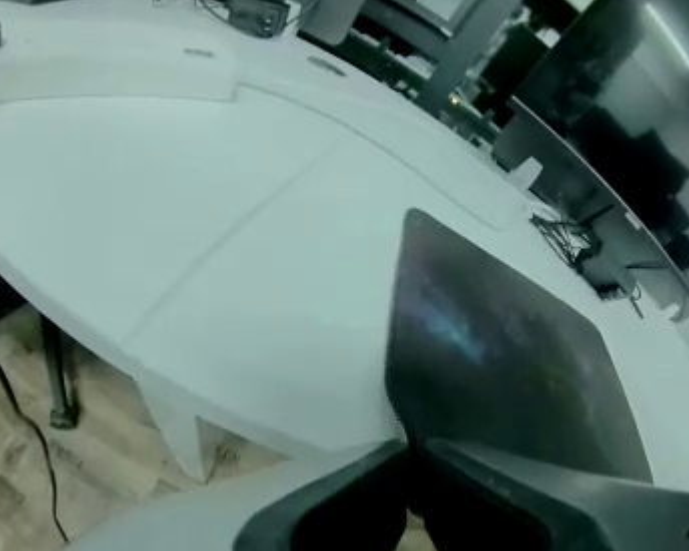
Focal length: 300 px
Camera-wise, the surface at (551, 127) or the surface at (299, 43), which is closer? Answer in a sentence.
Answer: I'd say the surface at (551, 127).
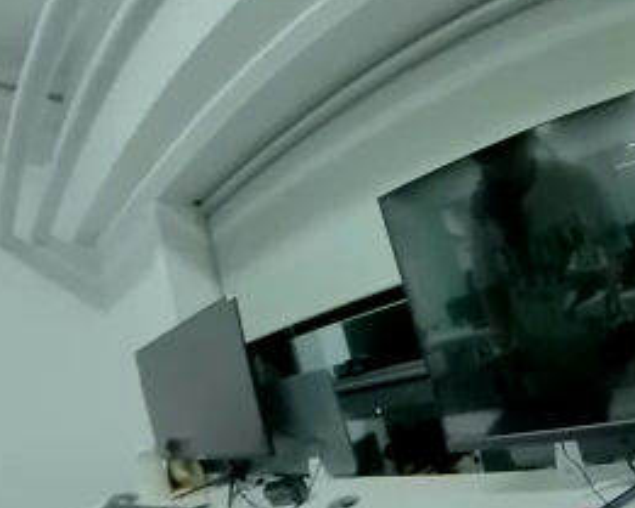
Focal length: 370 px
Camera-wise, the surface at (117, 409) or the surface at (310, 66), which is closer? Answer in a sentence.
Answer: I'd say the surface at (310, 66).
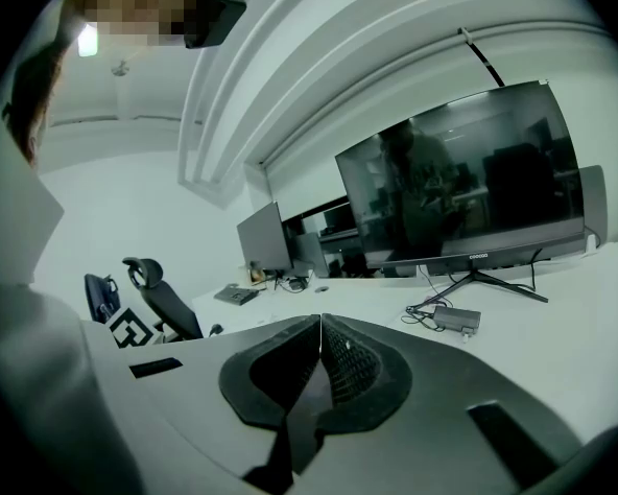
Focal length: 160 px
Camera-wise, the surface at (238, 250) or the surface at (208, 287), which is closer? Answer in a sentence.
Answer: I'd say the surface at (208, 287).
